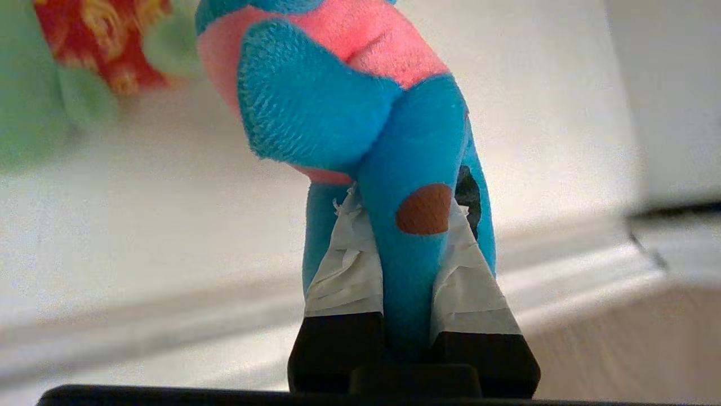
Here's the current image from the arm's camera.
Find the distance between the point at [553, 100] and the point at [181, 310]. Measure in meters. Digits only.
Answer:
0.478
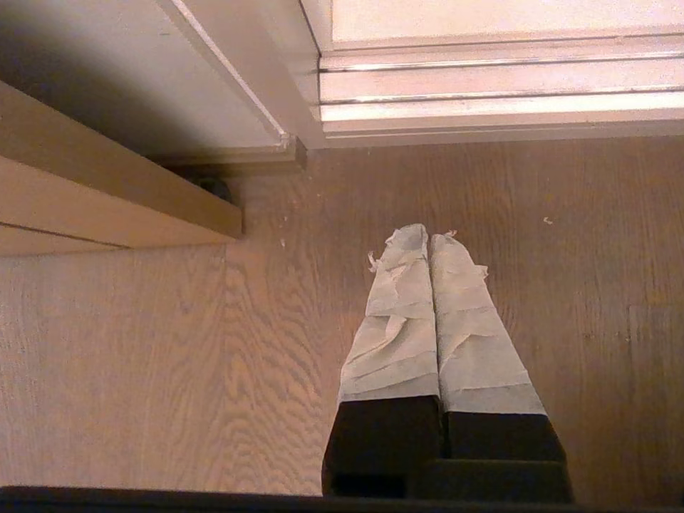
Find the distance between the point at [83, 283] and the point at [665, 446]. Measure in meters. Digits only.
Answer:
0.821
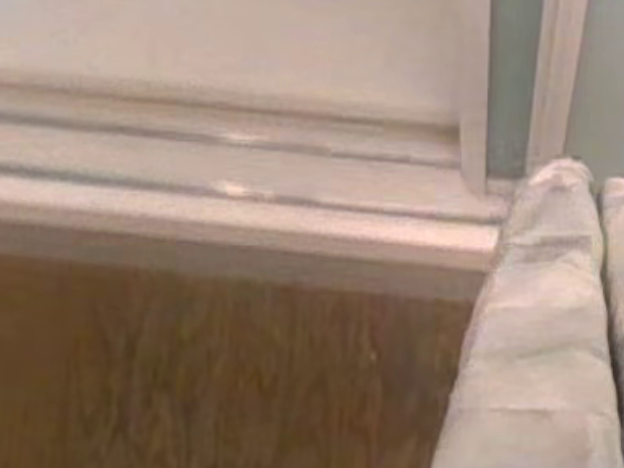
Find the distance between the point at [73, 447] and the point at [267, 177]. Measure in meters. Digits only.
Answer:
0.229
